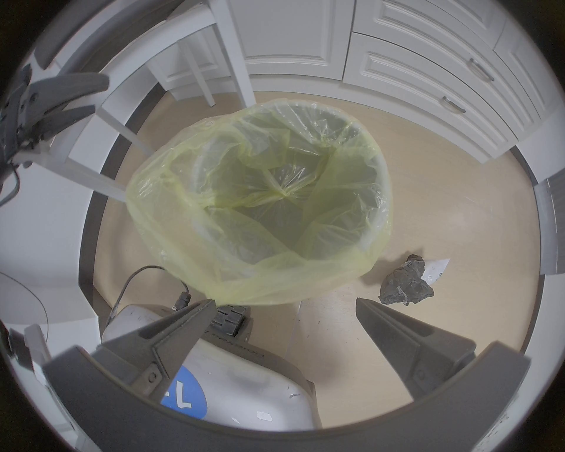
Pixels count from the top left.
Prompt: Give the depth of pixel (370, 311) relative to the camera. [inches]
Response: 2.9 in

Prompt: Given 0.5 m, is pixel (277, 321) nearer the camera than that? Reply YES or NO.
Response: YES

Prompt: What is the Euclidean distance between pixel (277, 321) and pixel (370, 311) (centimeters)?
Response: 33.5 cm

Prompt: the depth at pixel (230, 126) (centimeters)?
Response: 17.6 cm

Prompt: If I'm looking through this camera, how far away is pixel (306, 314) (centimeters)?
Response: 34.1 cm

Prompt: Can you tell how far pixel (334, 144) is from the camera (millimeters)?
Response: 197 mm

